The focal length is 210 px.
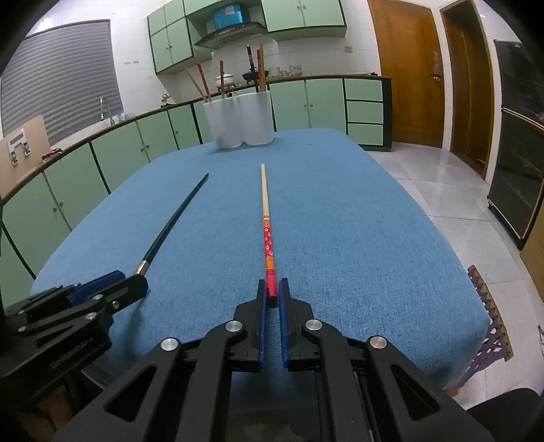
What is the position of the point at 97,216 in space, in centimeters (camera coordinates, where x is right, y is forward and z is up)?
(-34.8, 30.8, 3.1)

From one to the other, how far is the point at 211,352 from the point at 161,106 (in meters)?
2.483

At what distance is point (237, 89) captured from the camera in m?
1.807

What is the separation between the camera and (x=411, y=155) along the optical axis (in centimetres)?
170.7

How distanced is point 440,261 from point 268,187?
0.203 meters

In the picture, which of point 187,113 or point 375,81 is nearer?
point 375,81

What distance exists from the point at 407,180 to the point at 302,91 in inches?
49.57

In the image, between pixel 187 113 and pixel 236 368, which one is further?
pixel 187 113

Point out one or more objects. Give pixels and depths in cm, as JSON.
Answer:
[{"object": "red-and-cream chopstick", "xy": [267, 238], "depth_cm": 17.0}, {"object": "black chopstick", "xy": [173, 221], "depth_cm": 22.1}]

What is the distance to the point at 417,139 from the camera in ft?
6.614

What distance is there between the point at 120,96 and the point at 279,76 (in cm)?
178.8

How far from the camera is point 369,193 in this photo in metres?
0.211

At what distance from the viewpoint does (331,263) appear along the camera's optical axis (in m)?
0.142

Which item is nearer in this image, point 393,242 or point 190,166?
point 393,242

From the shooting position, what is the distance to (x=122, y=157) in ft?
4.232

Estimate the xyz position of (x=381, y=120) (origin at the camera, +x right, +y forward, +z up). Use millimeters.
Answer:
(1067, 1629, 1078)

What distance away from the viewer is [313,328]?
75 mm

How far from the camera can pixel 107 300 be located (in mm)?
99
